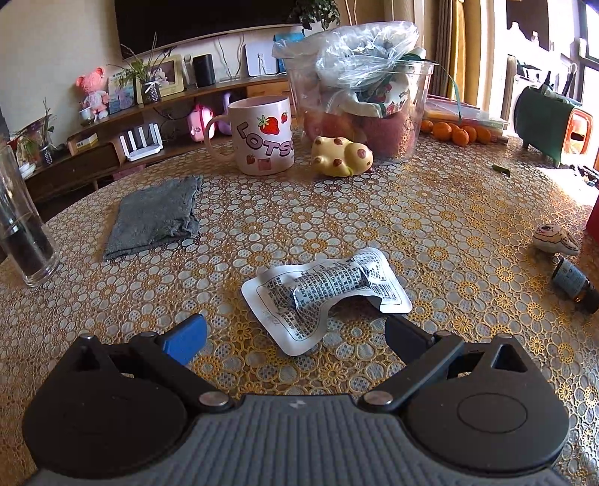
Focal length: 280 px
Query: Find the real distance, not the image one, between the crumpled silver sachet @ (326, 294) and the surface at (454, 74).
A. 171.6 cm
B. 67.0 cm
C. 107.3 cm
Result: A
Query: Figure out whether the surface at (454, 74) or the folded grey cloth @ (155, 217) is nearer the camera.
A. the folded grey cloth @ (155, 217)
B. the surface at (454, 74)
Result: A
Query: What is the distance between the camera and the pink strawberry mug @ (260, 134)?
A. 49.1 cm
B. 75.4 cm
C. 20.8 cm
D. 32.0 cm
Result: D
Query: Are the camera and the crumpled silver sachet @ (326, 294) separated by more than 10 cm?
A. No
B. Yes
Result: B
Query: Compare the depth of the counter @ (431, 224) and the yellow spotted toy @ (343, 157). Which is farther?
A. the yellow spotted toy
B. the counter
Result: A
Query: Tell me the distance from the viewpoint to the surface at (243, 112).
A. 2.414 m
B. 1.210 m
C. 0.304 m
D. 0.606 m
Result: C
